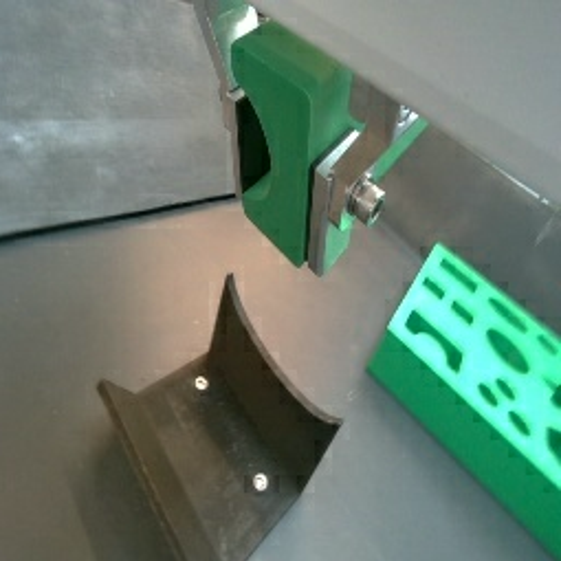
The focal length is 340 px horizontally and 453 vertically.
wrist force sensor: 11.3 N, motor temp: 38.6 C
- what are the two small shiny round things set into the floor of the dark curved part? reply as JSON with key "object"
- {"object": "screws"}
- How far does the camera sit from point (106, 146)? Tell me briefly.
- Depth: 37.1 cm.
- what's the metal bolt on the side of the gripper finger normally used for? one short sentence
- It fastens parts together.
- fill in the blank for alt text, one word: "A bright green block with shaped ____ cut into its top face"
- holes
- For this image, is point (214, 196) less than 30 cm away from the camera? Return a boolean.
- False
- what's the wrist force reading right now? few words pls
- 11.3 N
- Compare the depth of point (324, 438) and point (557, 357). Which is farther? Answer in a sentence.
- My answer is point (557, 357).
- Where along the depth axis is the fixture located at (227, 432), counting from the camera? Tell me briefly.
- 26.7 cm, roughly.
